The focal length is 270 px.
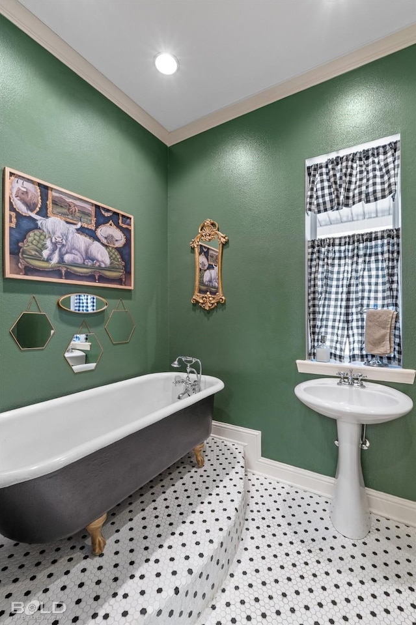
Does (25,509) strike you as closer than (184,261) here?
Yes

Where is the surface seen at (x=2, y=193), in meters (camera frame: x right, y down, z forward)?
(-1.22, -0.71, 1.64)

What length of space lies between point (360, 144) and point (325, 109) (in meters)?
0.40

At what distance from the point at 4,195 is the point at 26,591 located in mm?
1980

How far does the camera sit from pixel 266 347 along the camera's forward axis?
2.24 metres

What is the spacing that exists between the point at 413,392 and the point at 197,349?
5.45 ft

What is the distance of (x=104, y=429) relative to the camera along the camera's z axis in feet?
6.67

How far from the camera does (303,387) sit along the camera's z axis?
1.84 metres

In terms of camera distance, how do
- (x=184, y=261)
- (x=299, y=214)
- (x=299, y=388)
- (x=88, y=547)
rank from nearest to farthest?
(x=88, y=547) < (x=299, y=388) < (x=299, y=214) < (x=184, y=261)

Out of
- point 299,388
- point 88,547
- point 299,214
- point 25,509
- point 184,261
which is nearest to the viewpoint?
point 25,509

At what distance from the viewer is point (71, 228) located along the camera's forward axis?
199cm

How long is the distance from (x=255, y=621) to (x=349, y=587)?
0.50 m

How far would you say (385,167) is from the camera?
6.14 ft

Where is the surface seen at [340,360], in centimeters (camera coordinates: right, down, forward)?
(98, 35, 203)

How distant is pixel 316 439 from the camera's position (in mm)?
2040

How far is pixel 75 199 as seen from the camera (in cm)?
200

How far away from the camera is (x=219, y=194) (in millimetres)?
2486

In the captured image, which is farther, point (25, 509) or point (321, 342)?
point (321, 342)

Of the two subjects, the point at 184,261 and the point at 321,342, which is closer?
the point at 321,342

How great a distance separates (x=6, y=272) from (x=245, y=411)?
6.57ft

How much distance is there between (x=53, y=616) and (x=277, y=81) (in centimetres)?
338

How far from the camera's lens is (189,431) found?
185 cm

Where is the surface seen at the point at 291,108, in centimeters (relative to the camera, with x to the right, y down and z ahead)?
(66, -161, 217)
